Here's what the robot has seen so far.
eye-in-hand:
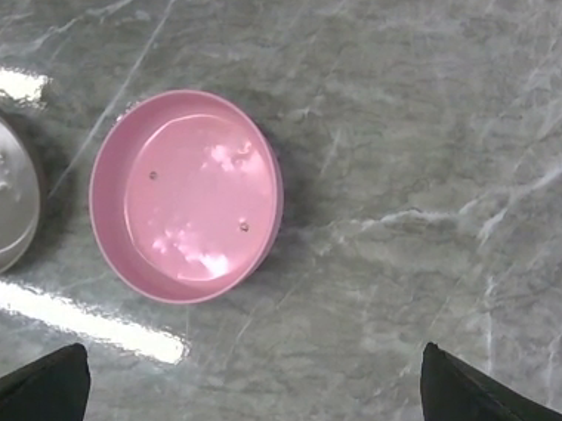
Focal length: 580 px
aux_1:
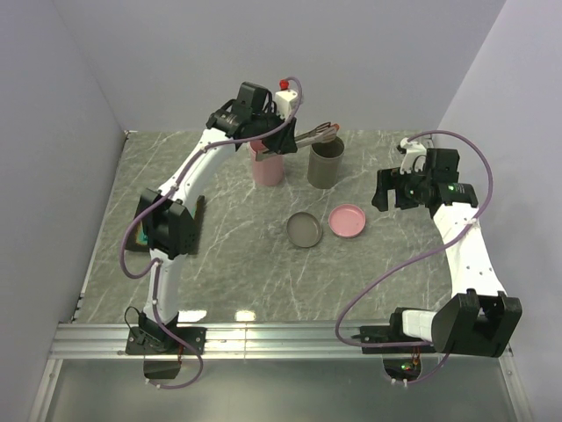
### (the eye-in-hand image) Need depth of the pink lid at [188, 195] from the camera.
Depth: 32.9 centimeters.

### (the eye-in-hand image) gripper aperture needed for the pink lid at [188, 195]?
About 10.9 centimeters across.

